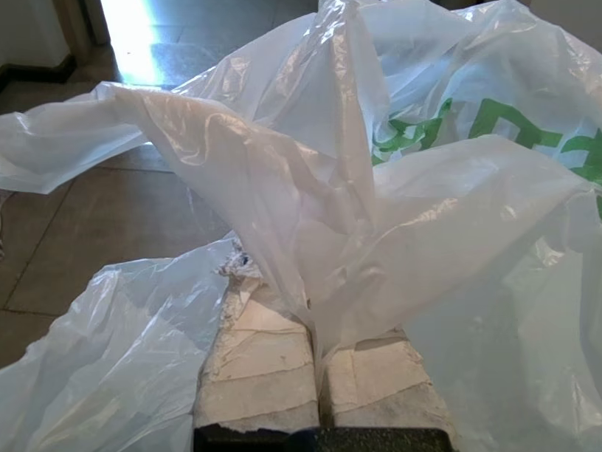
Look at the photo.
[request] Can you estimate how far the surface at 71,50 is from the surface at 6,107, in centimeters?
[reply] 27.1
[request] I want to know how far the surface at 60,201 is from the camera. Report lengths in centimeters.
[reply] 103.5
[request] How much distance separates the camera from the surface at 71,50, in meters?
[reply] 1.402
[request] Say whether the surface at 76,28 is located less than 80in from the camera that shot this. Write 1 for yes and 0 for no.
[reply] 1
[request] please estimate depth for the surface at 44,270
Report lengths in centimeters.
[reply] 90.9
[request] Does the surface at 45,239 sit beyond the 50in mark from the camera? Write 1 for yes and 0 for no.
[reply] 0
